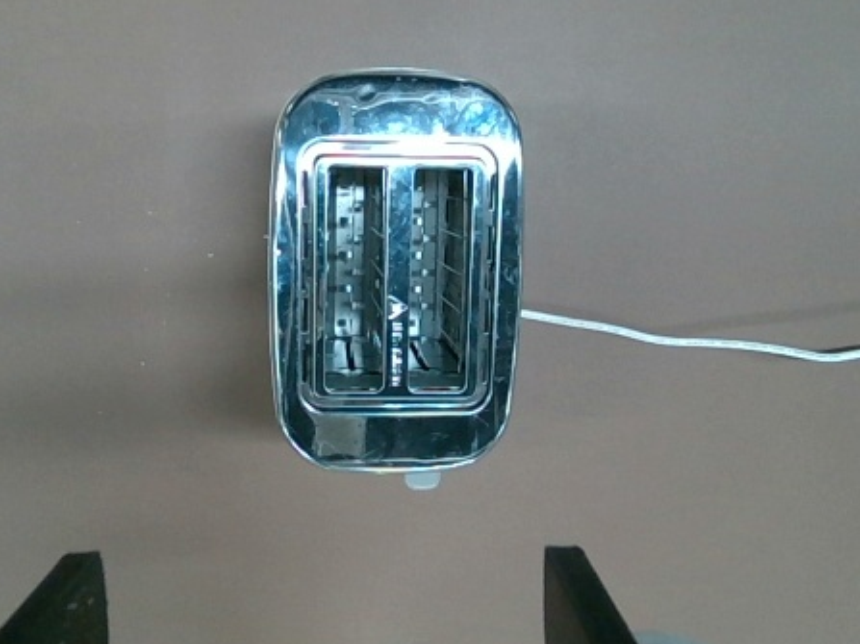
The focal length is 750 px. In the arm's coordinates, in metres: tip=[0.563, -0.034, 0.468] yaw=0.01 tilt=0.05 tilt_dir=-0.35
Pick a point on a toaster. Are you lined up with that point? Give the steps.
Toaster: pixel (395, 293)
Spot straight below the gripper: (329, 324)
Gap right in the image ≈ 0.040 m
Gap up in the image ≈ 0.020 m
Image right, in the arm's axes = (cos(yaw), sin(yaw)) = (cos(0.01), sin(0.01)) = (1.000, 0.010)
Image up, in the arm's axes = (-sin(yaw), cos(yaw)) = (-0.010, 1.000)
Move = gap right × image right + gap up × image up = 0.040 × (1.000, 0.010) + 0.020 × (-0.010, 1.000) = (0.040, 0.020) m
Target = tip + move = (0.563, -0.034) + (0.040, 0.020) = (0.603, -0.014) m
Distance to move = √(0.040² + 0.020²) = 0.045 m
Lined up (within 0.02 m)? 0.045 ≥ 0.02, so no
